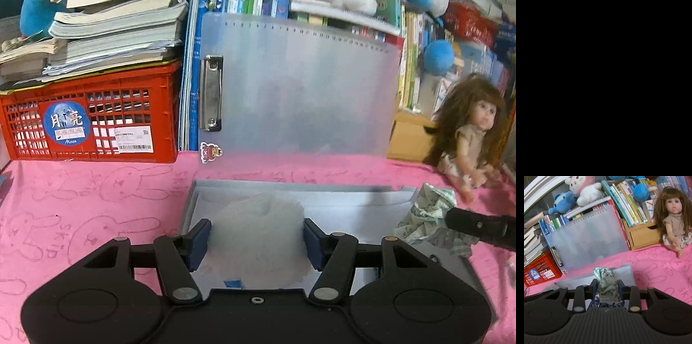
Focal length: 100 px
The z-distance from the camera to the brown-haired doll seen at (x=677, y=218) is 26.0 cm.
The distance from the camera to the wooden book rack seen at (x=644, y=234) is 37.6 cm.
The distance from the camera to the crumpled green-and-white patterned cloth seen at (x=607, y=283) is 13.6 cm.
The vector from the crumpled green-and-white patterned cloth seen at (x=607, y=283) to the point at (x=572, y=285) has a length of 22.9 cm.
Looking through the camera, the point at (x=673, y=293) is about 17.2 cm away.
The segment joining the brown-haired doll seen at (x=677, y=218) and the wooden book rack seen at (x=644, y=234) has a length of 15.6 cm.
